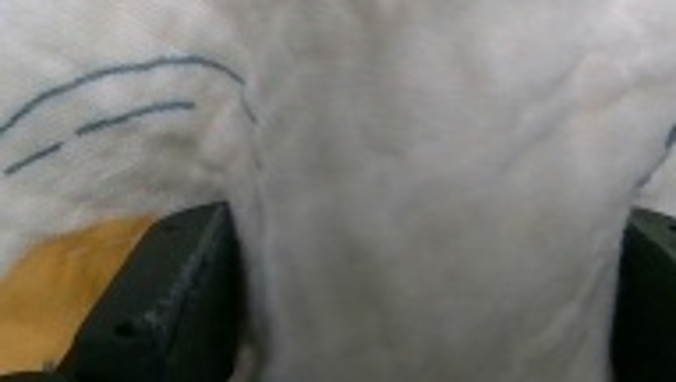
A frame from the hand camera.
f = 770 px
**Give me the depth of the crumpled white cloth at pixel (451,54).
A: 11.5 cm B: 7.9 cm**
B: 7.9 cm

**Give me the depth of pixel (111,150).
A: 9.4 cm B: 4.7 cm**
A: 9.4 cm

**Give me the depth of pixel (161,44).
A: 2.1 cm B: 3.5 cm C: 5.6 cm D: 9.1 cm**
D: 9.1 cm

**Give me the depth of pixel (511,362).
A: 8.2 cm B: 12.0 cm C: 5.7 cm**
A: 8.2 cm

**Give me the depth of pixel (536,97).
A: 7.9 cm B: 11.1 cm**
A: 7.9 cm

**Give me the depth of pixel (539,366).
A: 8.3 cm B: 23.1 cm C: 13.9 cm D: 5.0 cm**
A: 8.3 cm

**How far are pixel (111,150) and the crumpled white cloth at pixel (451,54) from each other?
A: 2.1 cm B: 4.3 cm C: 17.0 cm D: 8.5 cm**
B: 4.3 cm

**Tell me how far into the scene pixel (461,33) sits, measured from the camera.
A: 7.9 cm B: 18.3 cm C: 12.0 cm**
A: 7.9 cm

